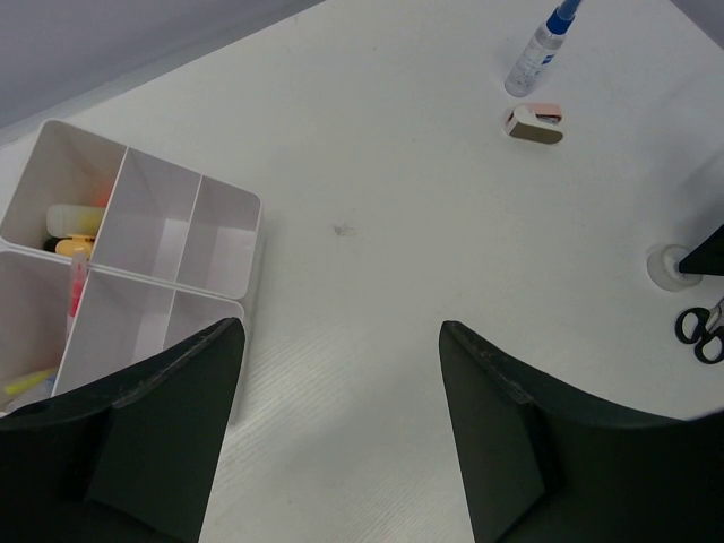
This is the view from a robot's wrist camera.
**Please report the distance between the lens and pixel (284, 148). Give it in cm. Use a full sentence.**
Pixel (284, 148) appears at a camera distance of 46.8cm.

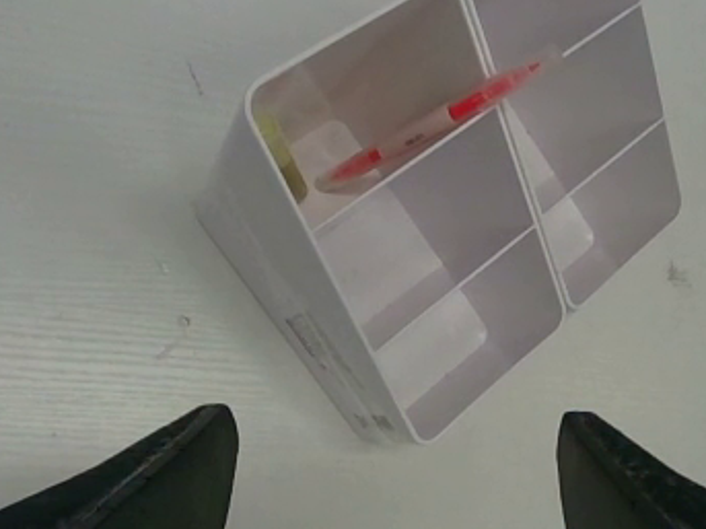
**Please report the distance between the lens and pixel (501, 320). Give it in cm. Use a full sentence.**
Pixel (501, 320) appears at a camera distance of 40.3cm.

